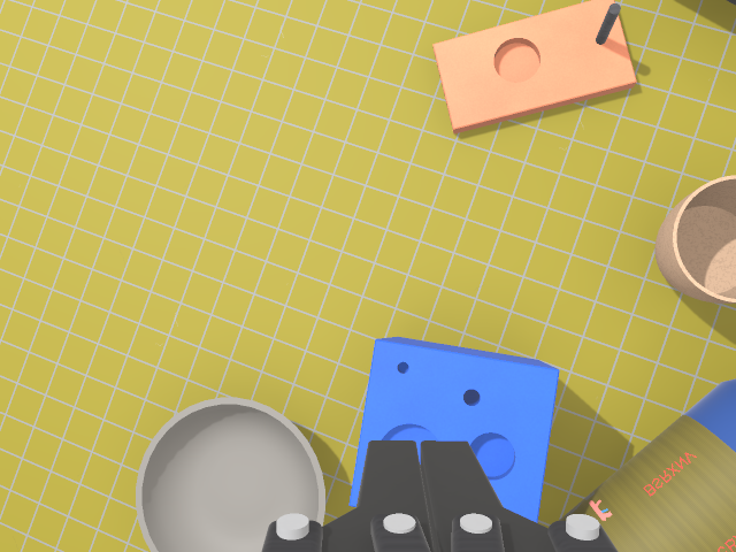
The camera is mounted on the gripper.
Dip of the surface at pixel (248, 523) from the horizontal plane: 0°
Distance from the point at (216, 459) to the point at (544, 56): 24cm
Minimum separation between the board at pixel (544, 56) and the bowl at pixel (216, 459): 15cm
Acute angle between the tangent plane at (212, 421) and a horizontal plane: 46°
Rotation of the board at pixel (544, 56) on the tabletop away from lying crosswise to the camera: 13°
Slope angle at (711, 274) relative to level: 0°
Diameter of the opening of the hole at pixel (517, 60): 2cm
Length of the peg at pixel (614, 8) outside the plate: 3cm
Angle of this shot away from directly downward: 9°
